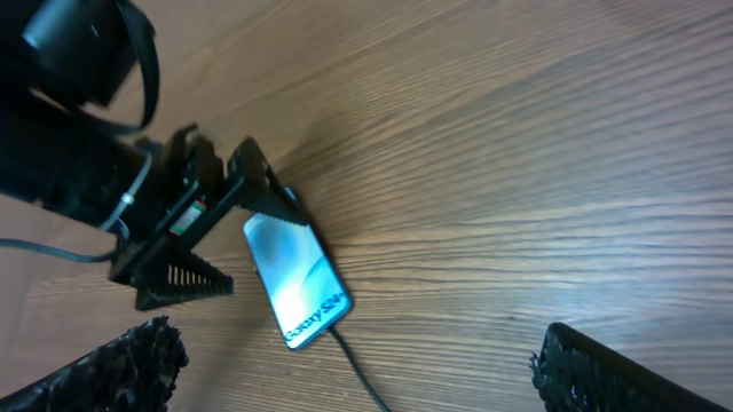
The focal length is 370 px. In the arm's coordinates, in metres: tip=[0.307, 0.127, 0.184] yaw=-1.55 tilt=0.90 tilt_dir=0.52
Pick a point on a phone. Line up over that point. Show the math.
Phone: pixel (306, 291)
Going straight down, the gripper lands at: (513, 336)
Gap right in the picture ≈ -0.176 m
Gap up in the picture ≈ 0.038 m
Picture right, in the arm's axes = (cos(yaw), sin(yaw)) = (cos(-1.55), sin(-1.55)) = (0.021, -1.000)
Picture up, in the arm's axes = (-sin(yaw), cos(yaw)) = (1.000, 0.021)
Move = gap right × picture right + gap up × picture up = -0.176 × (0.021, -1.000) + 0.038 × (1.000, 0.021) = (0.034, 0.177) m
Goal = tip + move = (0.307, 0.127) + (0.034, 0.177) = (0.341, 0.304) m
Length of the move = √(0.034² + 0.177²) = 0.180 m
Lined up before the move (within 0.02 m)? 0.180 ≥ 0.02, so no
